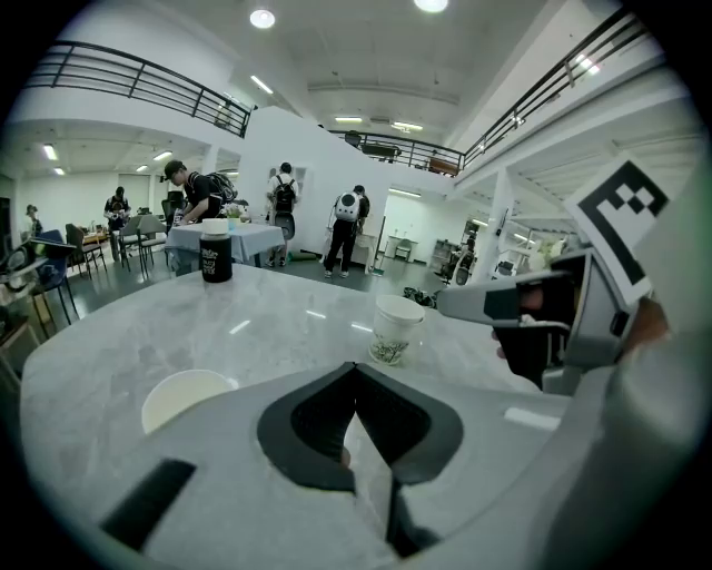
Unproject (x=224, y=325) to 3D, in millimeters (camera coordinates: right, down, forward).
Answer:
(-227, 78, 241)

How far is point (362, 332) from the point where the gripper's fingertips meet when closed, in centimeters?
21.1

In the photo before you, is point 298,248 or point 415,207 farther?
point 415,207

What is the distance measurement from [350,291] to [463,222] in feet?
20.307

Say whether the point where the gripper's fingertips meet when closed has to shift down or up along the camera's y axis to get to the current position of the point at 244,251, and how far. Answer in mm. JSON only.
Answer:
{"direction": "up", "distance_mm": 245}

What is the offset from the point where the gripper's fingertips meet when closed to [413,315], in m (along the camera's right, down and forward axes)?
(0.069, -0.006, 0.106)

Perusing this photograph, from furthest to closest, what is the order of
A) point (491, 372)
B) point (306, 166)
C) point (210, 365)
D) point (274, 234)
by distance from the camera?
point (306, 166) → point (274, 234) → point (491, 372) → point (210, 365)

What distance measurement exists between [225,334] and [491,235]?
121.49 inches

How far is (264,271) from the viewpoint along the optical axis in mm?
504

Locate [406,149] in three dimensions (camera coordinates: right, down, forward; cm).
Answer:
(157.2, -406.9, 434.1)

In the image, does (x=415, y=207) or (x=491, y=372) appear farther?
(x=415, y=207)

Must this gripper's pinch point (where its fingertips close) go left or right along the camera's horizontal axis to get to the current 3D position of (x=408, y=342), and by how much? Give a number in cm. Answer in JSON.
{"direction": "right", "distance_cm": 6.8}

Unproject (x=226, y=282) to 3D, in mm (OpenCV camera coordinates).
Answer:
(-341, 4, 379)

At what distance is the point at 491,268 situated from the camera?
2223mm

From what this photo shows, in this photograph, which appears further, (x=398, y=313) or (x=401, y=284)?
(x=401, y=284)

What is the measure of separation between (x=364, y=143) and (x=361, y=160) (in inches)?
85.99

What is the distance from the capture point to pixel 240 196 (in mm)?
3431

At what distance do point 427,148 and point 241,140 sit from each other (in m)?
5.334

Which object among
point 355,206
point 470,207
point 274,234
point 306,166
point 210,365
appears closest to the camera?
point 210,365

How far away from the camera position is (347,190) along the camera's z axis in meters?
3.264

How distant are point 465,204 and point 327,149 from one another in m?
4.721

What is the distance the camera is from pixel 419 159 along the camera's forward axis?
423.4cm

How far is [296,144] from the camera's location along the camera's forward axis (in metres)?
3.014

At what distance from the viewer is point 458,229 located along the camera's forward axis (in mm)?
5121

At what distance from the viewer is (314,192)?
3.278 metres

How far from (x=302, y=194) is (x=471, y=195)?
4.657m

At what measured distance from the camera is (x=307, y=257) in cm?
334.9
